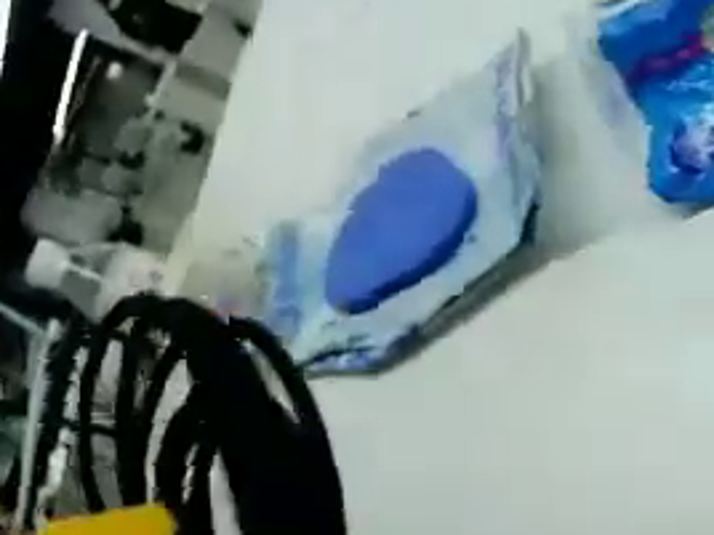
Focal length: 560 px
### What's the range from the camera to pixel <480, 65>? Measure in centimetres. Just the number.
28.8

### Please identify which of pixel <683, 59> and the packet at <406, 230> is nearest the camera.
pixel <683, 59>

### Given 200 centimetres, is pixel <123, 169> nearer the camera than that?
No

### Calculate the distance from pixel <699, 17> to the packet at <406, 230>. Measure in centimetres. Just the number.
16.7

